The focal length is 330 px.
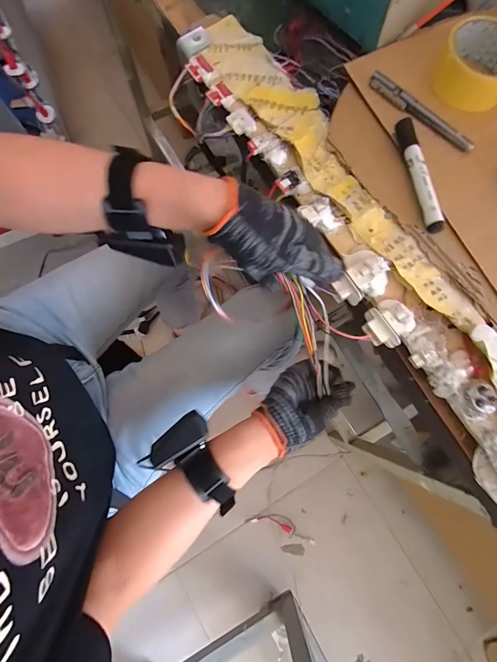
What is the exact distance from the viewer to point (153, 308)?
44.68 inches

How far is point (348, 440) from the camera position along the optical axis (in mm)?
843

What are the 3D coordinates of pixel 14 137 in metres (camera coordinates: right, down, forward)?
(-0.176, -0.145, 0.251)

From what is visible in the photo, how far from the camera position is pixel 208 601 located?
96.5cm

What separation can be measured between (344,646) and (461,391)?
1.088m

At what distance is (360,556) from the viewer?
1013mm

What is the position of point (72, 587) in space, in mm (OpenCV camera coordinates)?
(-133, 193, 252)

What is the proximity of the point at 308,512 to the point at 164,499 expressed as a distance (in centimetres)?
82.4

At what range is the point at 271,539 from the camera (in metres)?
1.002

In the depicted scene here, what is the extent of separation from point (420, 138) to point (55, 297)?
53.8cm

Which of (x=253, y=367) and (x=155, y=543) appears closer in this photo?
(x=155, y=543)

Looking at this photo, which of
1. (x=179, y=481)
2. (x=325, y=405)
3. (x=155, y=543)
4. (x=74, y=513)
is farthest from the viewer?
(x=325, y=405)

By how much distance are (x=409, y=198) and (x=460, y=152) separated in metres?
0.091

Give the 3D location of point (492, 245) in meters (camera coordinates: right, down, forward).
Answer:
(0.261, -0.091, 0.356)

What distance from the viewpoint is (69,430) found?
330 millimetres

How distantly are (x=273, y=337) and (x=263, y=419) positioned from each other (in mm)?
138

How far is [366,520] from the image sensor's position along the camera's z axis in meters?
1.023

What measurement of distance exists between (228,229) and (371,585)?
1191mm

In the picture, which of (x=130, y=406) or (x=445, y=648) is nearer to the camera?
(x=130, y=406)

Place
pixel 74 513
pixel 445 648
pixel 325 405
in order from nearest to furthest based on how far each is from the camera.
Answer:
pixel 74 513
pixel 325 405
pixel 445 648

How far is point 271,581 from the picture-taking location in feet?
3.175

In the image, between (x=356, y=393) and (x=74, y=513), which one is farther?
(x=356, y=393)

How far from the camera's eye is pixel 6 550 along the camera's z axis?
19.0 centimetres
